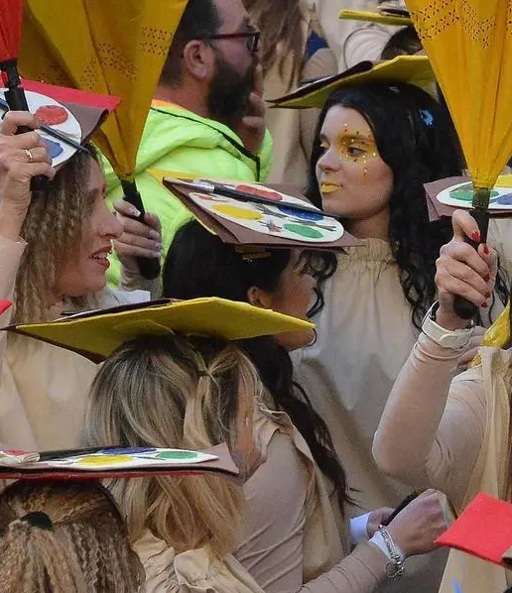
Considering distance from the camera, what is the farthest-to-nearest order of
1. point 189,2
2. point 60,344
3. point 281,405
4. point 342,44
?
point 342,44, point 189,2, point 281,405, point 60,344

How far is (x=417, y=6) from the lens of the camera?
23.3 ft

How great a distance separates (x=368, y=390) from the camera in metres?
9.44

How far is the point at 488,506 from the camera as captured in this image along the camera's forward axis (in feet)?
17.4

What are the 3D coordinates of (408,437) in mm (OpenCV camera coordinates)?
(300, 279, 7213)

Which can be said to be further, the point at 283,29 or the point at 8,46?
the point at 283,29

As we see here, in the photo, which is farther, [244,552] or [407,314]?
[407,314]

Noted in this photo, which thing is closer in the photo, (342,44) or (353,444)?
(353,444)

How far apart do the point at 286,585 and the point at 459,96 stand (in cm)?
119

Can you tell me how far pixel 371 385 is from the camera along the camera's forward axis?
9.45 m

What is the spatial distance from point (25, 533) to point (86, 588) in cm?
13

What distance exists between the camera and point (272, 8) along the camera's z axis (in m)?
12.0

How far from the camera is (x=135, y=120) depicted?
29.2 ft

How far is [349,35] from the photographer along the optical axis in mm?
12632

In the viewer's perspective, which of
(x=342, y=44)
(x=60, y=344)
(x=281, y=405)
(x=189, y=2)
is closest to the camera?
(x=60, y=344)

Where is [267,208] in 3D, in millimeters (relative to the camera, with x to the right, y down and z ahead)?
(26, -198, 8220)

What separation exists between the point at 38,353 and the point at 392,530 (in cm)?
90

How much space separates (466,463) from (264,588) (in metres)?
0.50

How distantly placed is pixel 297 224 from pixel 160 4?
1.00 metres

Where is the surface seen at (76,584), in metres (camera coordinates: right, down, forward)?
(-0.28, 0.45, 5.71)

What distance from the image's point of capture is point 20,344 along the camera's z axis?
328 inches

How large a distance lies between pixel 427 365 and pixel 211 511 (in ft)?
2.22

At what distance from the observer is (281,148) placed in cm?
1192
